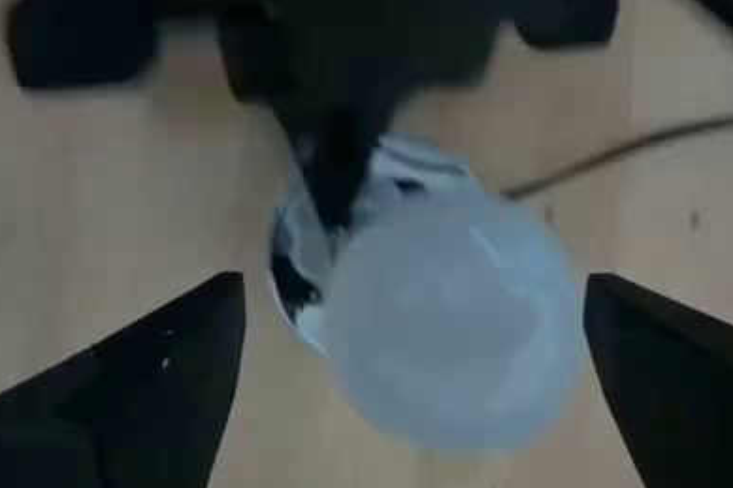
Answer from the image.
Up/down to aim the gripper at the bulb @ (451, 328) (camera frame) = down
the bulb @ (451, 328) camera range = 6 in
